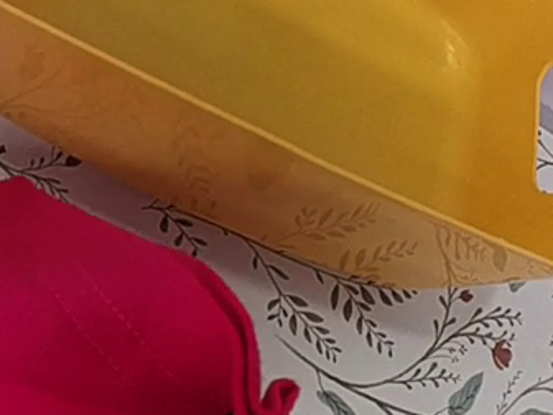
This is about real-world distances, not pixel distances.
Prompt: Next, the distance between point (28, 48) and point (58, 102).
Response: 3.4 centimetres.

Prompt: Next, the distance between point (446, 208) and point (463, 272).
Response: 9.7 centimetres.

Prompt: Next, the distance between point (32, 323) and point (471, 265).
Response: 15.7 centimetres.

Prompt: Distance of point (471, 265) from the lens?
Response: 19.1 centimetres.

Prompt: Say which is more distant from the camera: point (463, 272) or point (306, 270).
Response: Point (306, 270).

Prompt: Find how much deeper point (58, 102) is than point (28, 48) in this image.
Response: 3.3 centimetres.

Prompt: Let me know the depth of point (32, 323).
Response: 18.6 centimetres.

